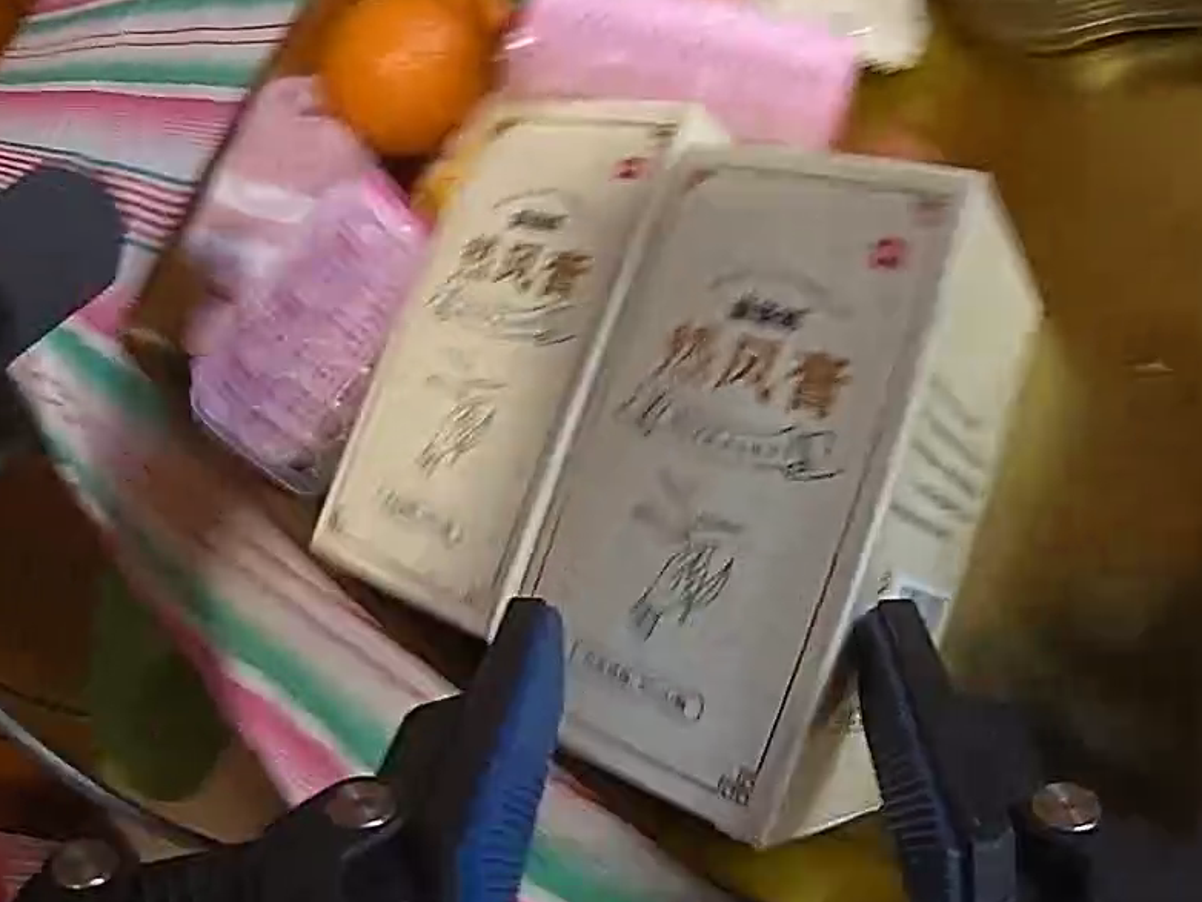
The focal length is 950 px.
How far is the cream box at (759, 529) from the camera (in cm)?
13.2
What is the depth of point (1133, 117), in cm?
17.9
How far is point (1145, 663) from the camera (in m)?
0.147
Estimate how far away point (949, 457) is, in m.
0.134
